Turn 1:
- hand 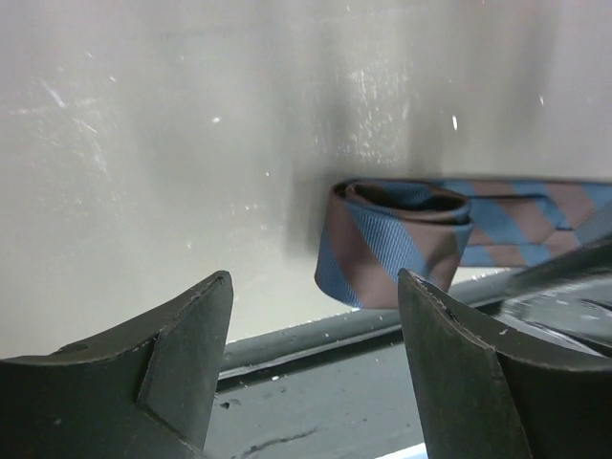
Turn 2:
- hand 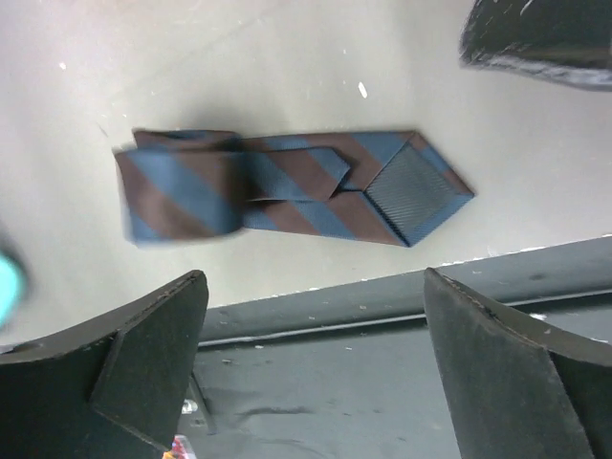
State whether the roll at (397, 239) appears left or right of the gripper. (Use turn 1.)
Right
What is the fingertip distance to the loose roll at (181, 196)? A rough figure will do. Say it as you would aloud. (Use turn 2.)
Eleven centimetres
